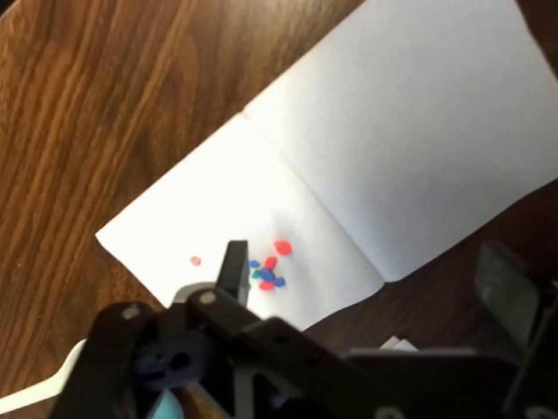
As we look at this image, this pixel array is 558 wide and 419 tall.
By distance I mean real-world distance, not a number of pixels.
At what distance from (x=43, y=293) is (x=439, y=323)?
0.239 metres

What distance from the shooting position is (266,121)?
21.0 centimetres

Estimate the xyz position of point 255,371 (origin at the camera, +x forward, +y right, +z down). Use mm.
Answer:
(91, -5, 35)

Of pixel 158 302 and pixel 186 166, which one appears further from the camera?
pixel 158 302

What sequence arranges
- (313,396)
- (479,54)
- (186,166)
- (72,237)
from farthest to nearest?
1. (72,237)
2. (186,166)
3. (479,54)
4. (313,396)

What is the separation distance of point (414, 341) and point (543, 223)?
96 mm

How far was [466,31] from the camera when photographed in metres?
0.186

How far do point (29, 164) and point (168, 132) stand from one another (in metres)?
0.081

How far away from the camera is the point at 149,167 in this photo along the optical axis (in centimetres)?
22.6

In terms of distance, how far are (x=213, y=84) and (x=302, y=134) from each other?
0.162 feet

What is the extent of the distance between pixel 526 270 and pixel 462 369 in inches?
2.25

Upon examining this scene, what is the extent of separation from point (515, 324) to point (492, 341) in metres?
0.127

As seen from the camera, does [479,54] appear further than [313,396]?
Yes

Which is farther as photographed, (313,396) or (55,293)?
(55,293)

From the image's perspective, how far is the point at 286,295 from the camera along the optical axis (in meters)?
0.247

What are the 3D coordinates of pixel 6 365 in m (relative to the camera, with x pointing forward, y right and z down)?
(0.292, -0.186, 0.106)

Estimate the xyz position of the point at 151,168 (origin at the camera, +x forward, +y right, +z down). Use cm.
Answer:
(22.6, -6.7, -2.2)

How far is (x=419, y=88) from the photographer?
197 millimetres

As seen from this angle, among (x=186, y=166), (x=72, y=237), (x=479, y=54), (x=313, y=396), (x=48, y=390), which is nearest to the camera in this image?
(x=313, y=396)

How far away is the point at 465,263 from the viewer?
229mm

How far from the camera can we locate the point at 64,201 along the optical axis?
238mm

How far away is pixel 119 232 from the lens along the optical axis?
242mm

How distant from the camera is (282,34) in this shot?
7.65 inches
